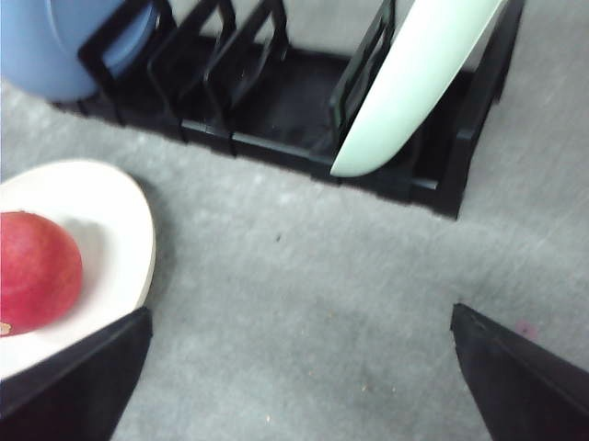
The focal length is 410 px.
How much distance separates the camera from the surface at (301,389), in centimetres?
23.6 cm
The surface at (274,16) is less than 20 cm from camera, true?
no
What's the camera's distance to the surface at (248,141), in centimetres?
31.4 cm
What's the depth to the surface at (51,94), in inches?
13.3 in
